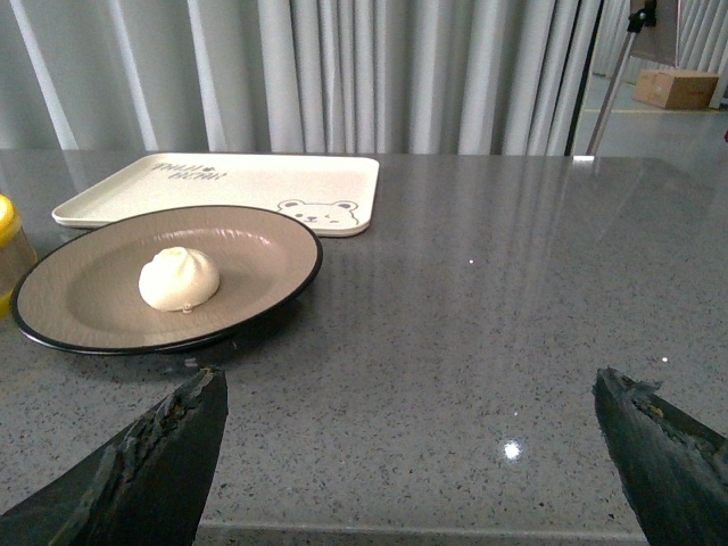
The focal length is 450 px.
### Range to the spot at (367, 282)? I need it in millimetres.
about 425 mm

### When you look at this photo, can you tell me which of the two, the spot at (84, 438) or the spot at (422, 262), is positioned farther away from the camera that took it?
the spot at (422, 262)

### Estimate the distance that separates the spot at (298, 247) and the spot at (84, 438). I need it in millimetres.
about 207 mm

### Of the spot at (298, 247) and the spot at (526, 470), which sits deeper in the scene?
the spot at (298, 247)

